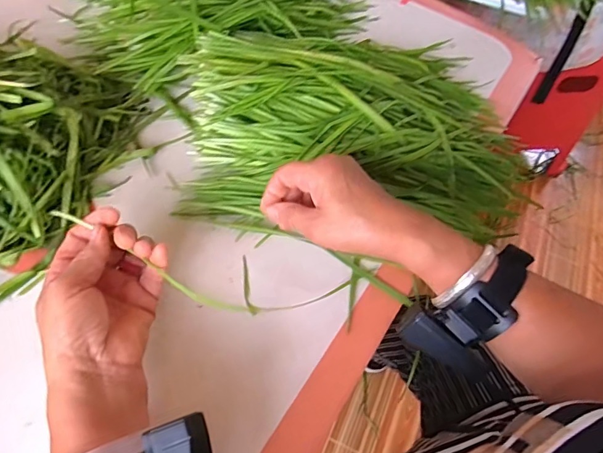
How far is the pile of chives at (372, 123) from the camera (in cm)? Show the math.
Opposite edges: (193, 145), (527, 166)
Actual span: about 35.2 cm
Span in the image = sqrt((527 - 193)^2 + (166 - 145)^2) = 335 px
Focal length: about 440 px
Distance from the camera = focal length * actual span / span in the image = 440 * 35.2 / 335 = 46.2 cm
